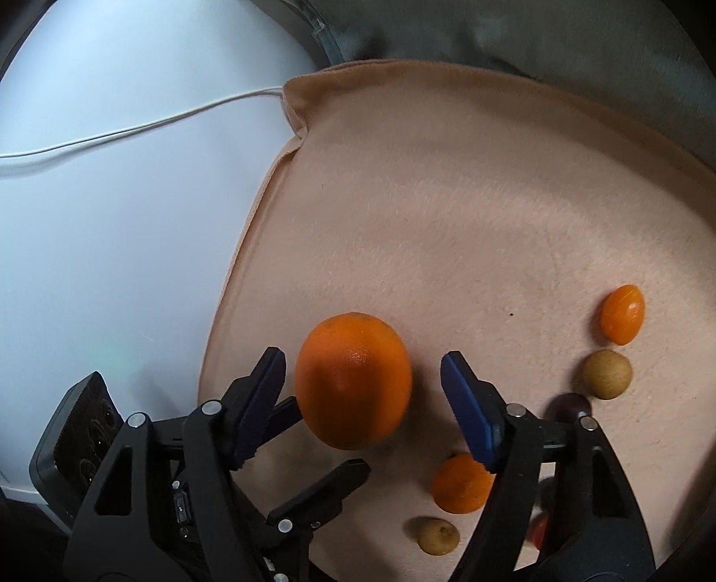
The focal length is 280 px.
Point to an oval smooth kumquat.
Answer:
(622, 313)

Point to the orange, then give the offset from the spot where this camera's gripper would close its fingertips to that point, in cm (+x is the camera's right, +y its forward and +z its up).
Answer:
(353, 387), offset (-0.4, -1.2, -1.0)

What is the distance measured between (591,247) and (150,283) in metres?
0.30

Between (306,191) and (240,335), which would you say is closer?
(306,191)

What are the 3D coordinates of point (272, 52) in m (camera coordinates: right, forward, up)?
(-0.071, 0.159, 0.188)

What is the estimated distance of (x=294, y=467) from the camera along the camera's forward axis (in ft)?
0.64

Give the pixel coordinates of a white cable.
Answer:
[134, 129]

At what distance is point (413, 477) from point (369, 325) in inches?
4.27

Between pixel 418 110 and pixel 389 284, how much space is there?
121 millimetres

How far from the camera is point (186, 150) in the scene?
15.9 cm

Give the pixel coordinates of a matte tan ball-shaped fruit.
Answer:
[606, 374]

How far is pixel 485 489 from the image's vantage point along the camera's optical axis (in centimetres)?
10.0

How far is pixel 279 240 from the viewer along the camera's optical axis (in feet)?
0.72

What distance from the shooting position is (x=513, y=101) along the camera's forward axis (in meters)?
0.12

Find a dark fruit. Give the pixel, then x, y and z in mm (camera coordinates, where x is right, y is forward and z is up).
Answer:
(571, 405), at (101, 94, -58)

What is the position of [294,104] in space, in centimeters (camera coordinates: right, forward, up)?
(-5.6, 19.7, 15.3)

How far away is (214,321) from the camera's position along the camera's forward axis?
0.833 ft

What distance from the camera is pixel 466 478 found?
10.5cm

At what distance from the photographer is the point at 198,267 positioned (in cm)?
21.6

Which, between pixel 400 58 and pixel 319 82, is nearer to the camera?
pixel 400 58

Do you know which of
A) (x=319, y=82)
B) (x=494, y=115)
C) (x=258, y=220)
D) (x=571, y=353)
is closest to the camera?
(x=571, y=353)

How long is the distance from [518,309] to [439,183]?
84 millimetres
